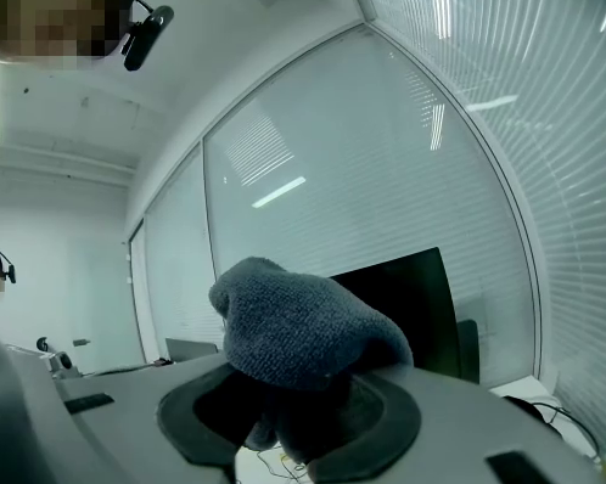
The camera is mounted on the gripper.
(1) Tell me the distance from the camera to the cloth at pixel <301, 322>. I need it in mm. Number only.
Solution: 64
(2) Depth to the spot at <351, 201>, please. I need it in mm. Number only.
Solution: 631
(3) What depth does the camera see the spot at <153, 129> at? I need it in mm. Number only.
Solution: 1886
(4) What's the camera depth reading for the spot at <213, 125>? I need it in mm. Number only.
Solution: 1091
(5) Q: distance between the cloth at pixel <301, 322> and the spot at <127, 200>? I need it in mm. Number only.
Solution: 3716
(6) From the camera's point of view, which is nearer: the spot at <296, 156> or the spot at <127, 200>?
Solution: spot at <296, 156>
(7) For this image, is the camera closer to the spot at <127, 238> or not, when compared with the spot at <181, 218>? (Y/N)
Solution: N.
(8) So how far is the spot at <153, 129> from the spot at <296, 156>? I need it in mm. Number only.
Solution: 2616
